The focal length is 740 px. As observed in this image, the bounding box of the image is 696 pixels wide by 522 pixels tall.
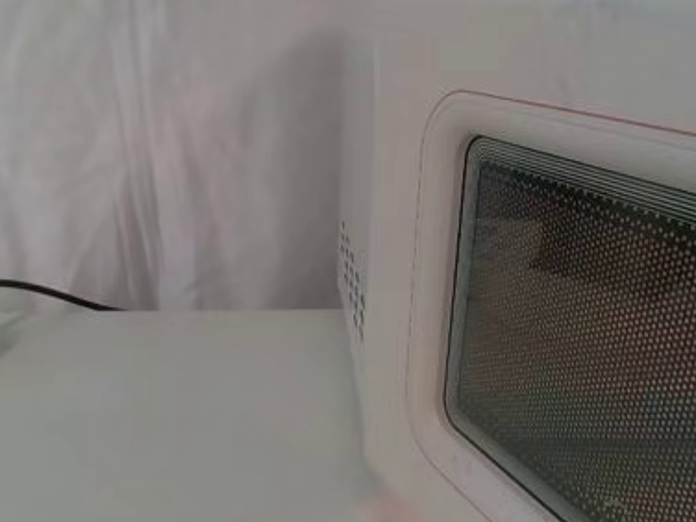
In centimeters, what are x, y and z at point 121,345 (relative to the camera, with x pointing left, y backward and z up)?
(17.3, -55.8, -6.5)

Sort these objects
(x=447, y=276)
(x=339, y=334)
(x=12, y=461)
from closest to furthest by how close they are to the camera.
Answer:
(x=447, y=276) → (x=12, y=461) → (x=339, y=334)

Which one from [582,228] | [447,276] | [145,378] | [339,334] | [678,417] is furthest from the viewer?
[339,334]

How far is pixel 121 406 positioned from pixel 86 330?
140 millimetres

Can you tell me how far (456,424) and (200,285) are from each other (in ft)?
1.354

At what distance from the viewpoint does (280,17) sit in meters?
0.624

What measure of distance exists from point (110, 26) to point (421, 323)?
0.427 metres

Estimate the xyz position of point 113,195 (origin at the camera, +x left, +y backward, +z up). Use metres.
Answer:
(0.206, -0.651, 0.057)

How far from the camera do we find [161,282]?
676mm

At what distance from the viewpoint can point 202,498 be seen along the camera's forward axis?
0.373 m

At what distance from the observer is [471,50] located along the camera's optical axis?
268mm

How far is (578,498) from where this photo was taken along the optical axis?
0.812 feet

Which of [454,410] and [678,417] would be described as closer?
[678,417]

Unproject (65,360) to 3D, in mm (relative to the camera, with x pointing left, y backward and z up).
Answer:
(205, -530, -72)

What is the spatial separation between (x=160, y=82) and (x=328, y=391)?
31.2 cm

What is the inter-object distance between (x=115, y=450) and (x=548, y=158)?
0.299m

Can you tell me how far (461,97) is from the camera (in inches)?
10.96

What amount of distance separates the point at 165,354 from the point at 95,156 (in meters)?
0.205

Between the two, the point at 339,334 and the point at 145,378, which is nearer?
the point at 145,378

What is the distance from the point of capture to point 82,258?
0.663 m

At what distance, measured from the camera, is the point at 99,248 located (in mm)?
663

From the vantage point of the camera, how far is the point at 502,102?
0.843 ft

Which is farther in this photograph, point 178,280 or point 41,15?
point 178,280
